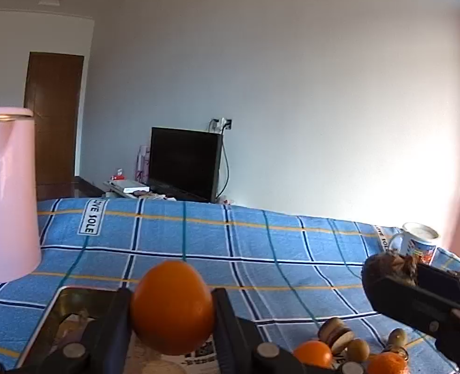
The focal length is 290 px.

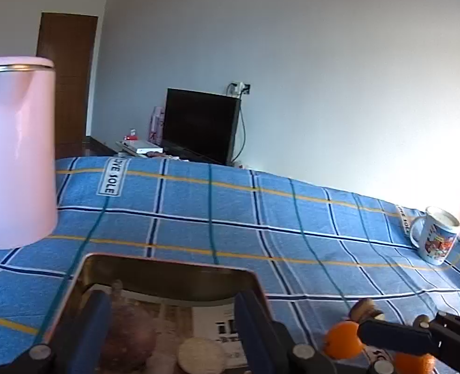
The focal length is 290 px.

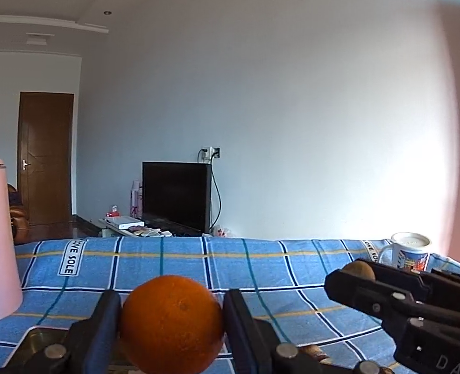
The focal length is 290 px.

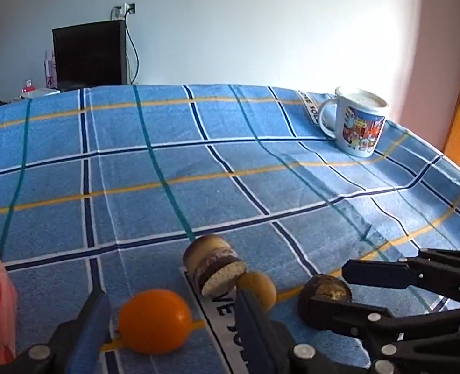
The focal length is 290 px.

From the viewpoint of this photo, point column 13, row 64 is 2.36 meters away.
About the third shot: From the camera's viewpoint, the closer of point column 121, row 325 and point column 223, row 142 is point column 121, row 325.
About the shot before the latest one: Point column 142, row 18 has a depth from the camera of 2.57 meters.
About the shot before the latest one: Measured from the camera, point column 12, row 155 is 3.21 meters away.
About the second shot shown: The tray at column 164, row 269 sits 0.23 meters from the camera.
